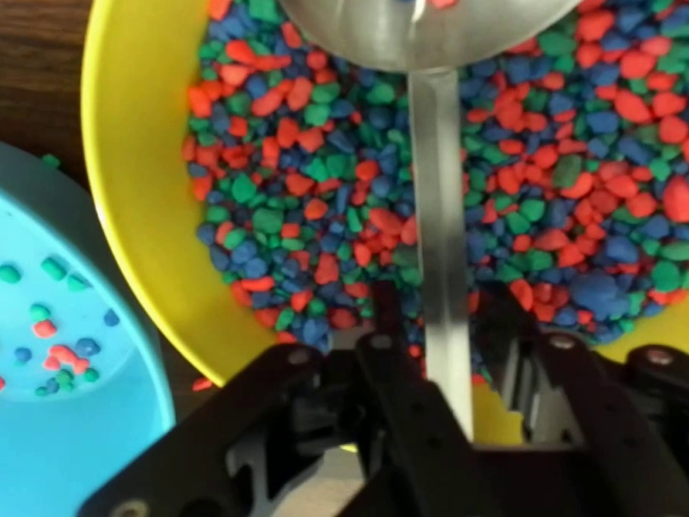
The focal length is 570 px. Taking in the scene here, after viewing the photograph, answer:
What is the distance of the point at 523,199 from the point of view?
0.564ft

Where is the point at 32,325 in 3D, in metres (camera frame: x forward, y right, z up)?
(0.228, -0.127, -0.027)

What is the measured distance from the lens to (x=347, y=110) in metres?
0.157

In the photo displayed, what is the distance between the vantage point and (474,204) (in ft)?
0.570

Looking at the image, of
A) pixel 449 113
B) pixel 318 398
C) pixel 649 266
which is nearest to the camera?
pixel 318 398

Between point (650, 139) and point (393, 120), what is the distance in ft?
0.221

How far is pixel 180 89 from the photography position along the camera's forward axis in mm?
141

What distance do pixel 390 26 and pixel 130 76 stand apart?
0.193 ft

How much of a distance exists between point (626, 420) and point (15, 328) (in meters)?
0.226

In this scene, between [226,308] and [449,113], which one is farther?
[226,308]

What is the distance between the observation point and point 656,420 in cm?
11.8

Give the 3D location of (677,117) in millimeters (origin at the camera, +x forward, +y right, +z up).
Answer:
(145, 84, 36)

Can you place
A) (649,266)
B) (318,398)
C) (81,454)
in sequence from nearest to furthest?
(318,398) < (649,266) < (81,454)

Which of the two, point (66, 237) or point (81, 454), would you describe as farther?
point (81, 454)

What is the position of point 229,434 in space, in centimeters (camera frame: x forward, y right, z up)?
(9.5, -1.9, -3.0)

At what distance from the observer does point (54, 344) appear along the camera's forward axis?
0.233m

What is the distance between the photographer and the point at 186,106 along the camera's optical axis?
0.145m

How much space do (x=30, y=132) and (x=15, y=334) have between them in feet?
0.290

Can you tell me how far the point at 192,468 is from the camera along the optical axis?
0.288ft

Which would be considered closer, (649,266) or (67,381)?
(649,266)

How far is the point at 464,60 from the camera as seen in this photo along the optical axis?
133 mm

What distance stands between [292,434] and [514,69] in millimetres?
104
